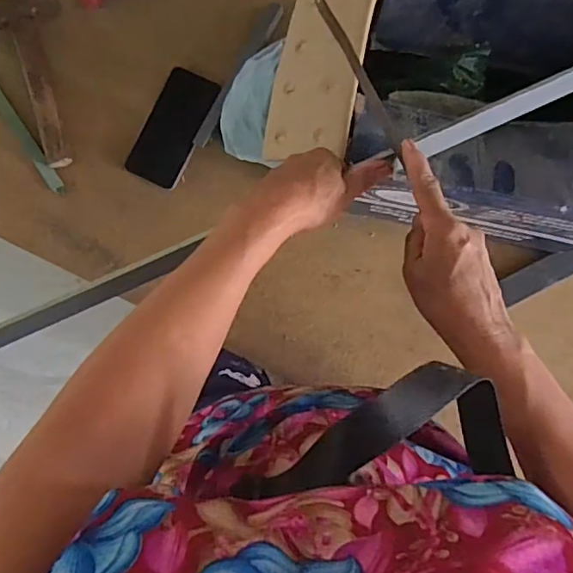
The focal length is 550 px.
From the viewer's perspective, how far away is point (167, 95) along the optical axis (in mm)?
694

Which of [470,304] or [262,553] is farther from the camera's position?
[470,304]

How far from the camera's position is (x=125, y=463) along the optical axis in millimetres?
310

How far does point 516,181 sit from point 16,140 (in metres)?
0.603

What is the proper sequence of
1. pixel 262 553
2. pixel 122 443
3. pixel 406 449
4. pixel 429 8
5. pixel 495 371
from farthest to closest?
pixel 429 8 > pixel 495 371 > pixel 406 449 > pixel 122 443 > pixel 262 553

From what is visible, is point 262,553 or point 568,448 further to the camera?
point 568,448

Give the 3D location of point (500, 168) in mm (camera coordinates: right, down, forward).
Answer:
(192, -108, 501)

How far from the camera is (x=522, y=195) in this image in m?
0.482

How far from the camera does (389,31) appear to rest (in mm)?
524

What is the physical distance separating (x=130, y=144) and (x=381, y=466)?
540mm

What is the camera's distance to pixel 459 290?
40.1 centimetres

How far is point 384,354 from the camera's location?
2.338ft

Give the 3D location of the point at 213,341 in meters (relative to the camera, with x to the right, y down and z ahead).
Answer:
(-0.048, 0.035, 0.360)

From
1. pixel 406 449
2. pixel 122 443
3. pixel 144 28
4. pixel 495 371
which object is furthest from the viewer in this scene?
pixel 144 28

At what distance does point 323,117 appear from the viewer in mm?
488

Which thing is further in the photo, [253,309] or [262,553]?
[253,309]

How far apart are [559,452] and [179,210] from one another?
1.618 ft

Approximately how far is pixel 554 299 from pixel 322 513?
0.551 m

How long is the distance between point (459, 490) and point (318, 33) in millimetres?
417

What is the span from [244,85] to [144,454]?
0.464 metres

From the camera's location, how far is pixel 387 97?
56.0 centimetres

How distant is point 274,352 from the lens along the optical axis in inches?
28.20

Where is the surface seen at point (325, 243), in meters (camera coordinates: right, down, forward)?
(0.049, -0.057, 0.708)
